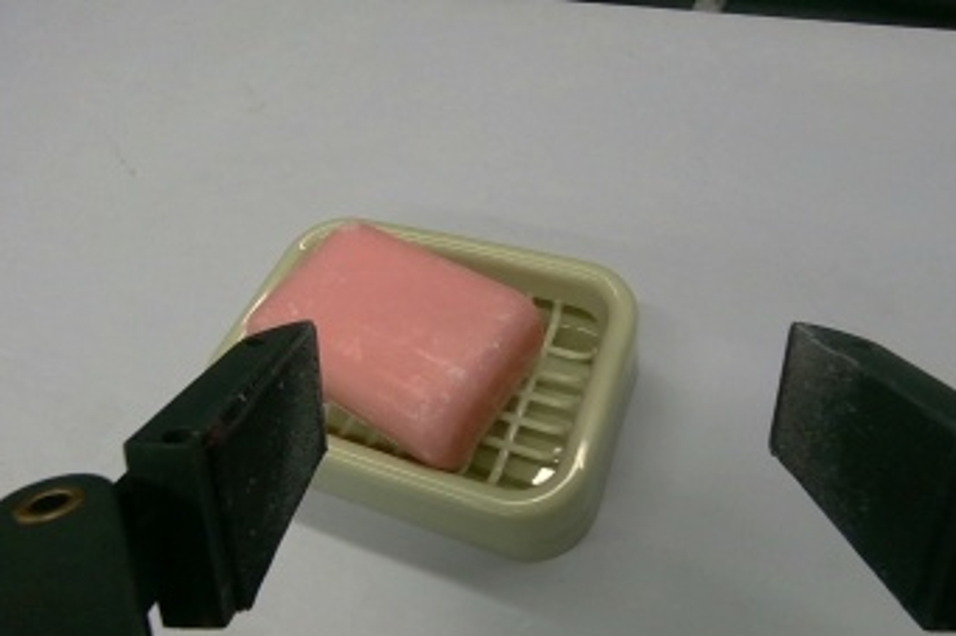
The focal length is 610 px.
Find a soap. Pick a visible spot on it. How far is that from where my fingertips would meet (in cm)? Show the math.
Where the fingertips would meet: at (546, 371), depth ~ 11.2 cm
Soap: at (430, 332), depth ~ 16.7 cm
Ahead = object depth - fingertip depth = 16.7 - 11.2 = 5.5 cm
Right of the fingertips ~ -2.7 cm
Down from the fingertips ~ -0.8 cm
Distance = sqrt(ahead**2 + right**2 + down**2) = sqrt(5.5**2 + (-2.7)**2 + (-0.8)**2) = 6.2 cm
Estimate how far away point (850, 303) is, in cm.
20.4
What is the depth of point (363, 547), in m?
0.181
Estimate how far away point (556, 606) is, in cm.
16.5
